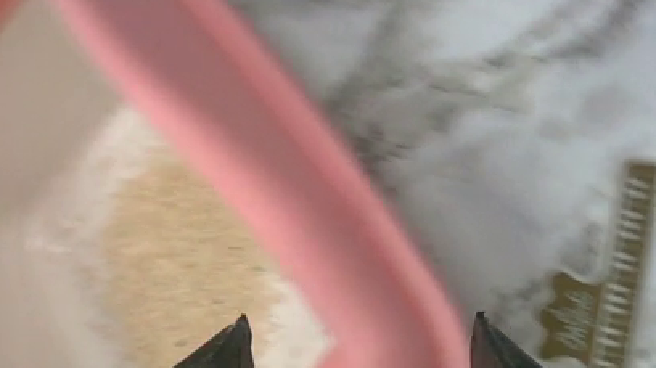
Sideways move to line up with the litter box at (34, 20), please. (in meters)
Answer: Roughly 0.195 m to the left.
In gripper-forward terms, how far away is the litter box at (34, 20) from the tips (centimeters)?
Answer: Around 25.7 cm forward.
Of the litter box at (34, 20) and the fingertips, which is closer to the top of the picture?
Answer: The litter box at (34, 20) is closer to the top edge than the fingertips.
